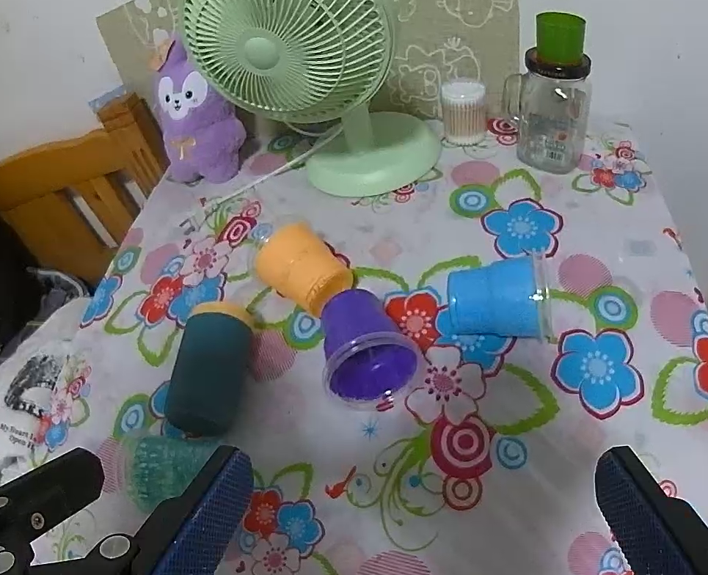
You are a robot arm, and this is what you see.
- est. distance the surface at (485, 320) to the surface at (611, 108): 435 millimeters
- est. distance the surface at (525, 166) to the surface at (572, 285): 191 millimeters
- est. distance the surface at (508, 519) to the surface at (447, 485): 52 millimeters
